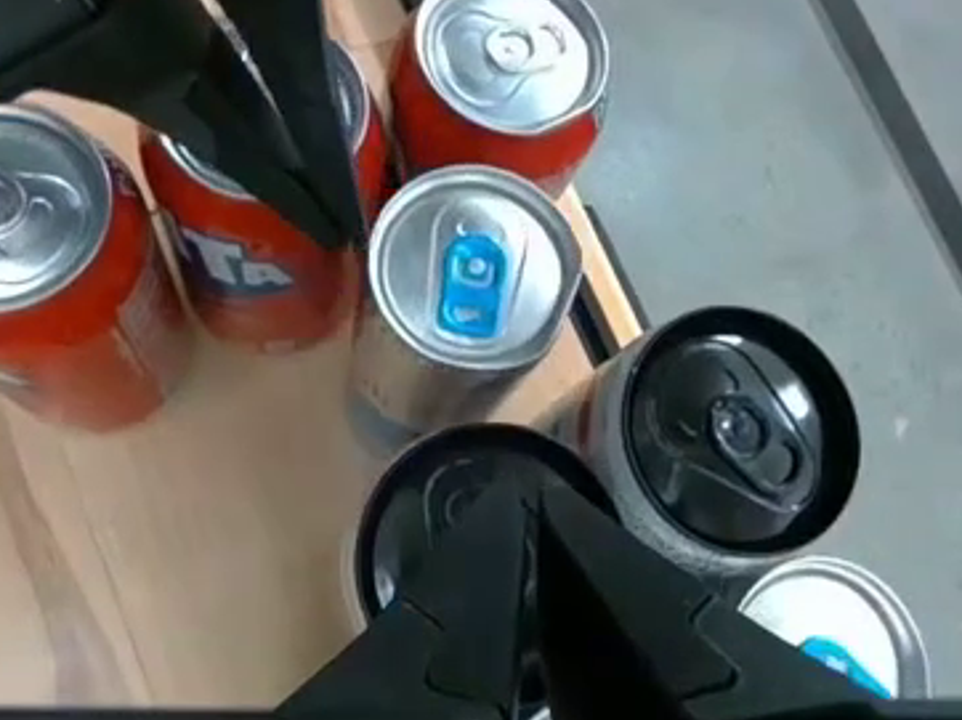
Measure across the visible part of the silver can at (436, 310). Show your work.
Physical size: about 4.5 cm
Opposite edges: (365, 298), (559, 331)
Apparent size = sqrt((559 - 365)^2 + (331 - 298)^2) = 197 px
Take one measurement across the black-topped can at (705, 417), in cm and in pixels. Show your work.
Physical size: about 5.4 cm
Opposite edges: (640, 340), (808, 539)
Apparent size = sqrt((808 - 640)^2 + (539 - 340)^2) = 260 px
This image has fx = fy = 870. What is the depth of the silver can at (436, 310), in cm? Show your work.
Depth = focal length * physical size / apparent size = 870 * 4.5 / 197 = 19.9 cm
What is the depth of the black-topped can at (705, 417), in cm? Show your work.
Depth = focal length * physical size / apparent size = 870 * 5.4 / 260 = 18.1 cm
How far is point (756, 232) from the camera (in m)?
1.407
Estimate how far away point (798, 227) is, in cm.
142.3
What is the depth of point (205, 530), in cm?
30.6
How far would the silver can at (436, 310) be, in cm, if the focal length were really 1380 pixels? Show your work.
Depth = focal length * physical size / apparent size = 1380 * 4.5 / 197 = 31.5 cm
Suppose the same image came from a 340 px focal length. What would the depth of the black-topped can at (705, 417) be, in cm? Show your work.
Depth = focal length * physical size / apparent size = 340 * 5.4 / 260 = 7.1 cm
